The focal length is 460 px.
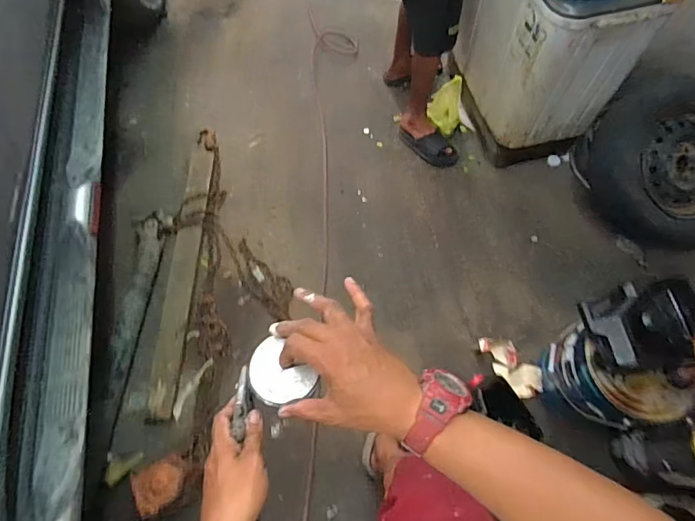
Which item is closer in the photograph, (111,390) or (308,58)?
(111,390)

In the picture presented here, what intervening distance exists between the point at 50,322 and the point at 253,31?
65.80 inches

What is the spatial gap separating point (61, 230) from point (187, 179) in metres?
0.72

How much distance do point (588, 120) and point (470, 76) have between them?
0.47m

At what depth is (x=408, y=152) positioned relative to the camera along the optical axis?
1.87 m

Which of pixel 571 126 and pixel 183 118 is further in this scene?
pixel 183 118

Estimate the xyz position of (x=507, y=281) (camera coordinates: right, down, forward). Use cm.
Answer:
(58.1, 7.2, 164.6)

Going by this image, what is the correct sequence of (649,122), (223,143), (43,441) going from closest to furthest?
1. (43,441)
2. (649,122)
3. (223,143)

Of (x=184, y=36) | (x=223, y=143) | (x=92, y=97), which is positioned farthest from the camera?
(x=184, y=36)

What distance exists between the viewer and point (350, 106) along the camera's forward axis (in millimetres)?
1934

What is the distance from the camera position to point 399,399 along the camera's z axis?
443 mm

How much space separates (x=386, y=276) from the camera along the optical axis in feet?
5.42

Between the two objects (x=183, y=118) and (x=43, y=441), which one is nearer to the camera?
(x=43, y=441)

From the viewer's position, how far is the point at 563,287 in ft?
5.20

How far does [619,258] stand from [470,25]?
3.315 feet

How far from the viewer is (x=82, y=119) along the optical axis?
1.29 metres

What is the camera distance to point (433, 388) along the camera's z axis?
0.44 m

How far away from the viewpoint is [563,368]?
129.5 centimetres

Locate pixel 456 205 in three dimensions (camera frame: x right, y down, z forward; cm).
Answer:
(43.1, -22.2, 178.0)

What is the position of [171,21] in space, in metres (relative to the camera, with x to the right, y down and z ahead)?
(-0.849, -1.166, 2.159)

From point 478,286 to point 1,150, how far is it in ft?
4.63

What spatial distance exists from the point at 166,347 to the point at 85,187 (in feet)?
1.93

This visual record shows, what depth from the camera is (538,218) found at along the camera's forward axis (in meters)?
1.77
